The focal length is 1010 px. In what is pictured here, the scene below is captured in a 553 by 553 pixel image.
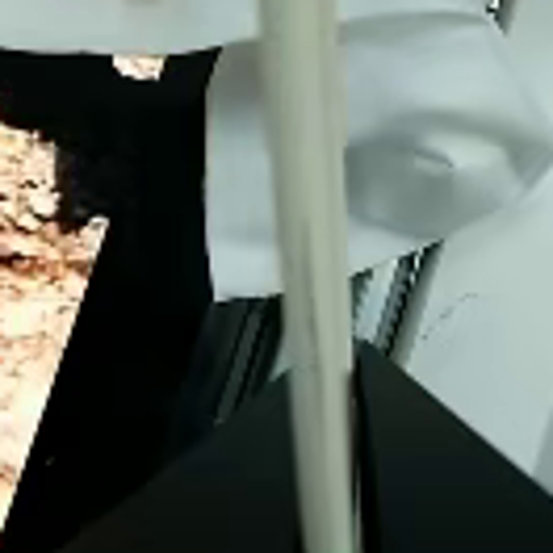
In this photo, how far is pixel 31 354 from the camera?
12.23 inches

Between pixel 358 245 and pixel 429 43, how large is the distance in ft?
0.256

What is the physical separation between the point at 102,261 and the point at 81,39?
0.224ft

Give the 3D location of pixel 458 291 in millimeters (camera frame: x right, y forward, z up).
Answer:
(62, 342, -5)

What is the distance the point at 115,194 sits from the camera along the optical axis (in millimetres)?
315

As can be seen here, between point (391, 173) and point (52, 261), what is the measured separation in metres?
0.108

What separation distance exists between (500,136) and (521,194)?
35 mm

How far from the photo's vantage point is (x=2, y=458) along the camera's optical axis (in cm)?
31.0

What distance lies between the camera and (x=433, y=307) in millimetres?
341

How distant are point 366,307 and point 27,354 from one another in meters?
0.111

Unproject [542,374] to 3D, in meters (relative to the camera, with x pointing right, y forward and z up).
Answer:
(0.093, 0.349, -0.034)

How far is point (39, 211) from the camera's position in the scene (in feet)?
1.017

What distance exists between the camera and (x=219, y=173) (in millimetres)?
323

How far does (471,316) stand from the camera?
343mm

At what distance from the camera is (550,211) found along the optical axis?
1.141ft

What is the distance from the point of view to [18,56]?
0.307 m

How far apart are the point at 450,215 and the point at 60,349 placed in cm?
13.1

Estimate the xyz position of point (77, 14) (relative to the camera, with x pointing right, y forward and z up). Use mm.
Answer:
(-60, 305, 80)
